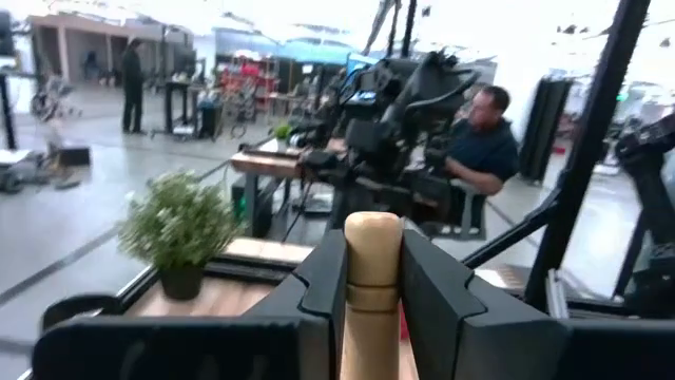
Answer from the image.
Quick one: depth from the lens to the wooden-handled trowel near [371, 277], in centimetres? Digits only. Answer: 9.6
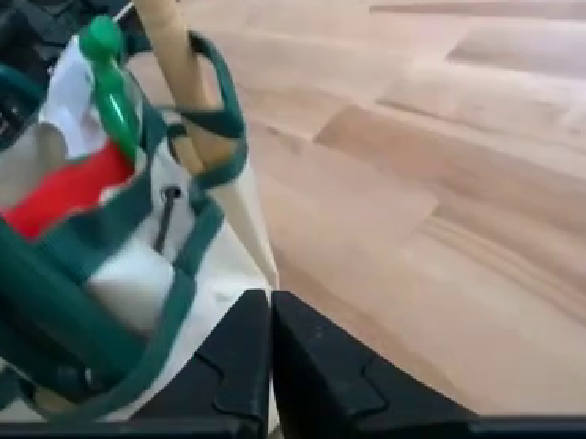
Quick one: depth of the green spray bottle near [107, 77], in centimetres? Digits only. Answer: 20.7
